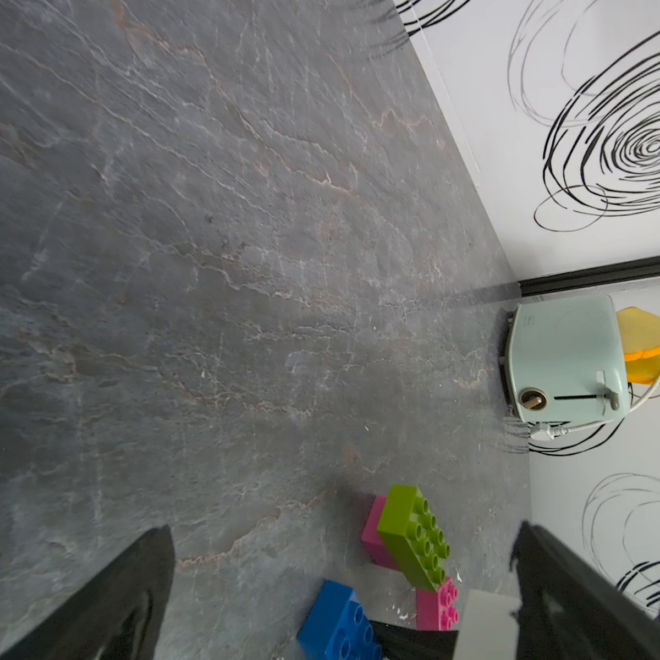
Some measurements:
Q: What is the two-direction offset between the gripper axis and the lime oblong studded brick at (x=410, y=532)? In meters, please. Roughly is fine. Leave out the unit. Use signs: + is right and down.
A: (0.04, 0.11)
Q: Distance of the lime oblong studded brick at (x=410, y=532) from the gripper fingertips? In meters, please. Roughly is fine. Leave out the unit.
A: 0.14
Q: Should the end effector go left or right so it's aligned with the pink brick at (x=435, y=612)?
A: right
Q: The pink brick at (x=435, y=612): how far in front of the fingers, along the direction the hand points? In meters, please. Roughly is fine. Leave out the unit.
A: 0.10
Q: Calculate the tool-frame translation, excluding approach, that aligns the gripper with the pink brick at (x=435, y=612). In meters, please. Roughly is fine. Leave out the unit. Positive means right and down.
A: (0.07, 0.22)
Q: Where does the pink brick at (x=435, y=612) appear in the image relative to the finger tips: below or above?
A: below
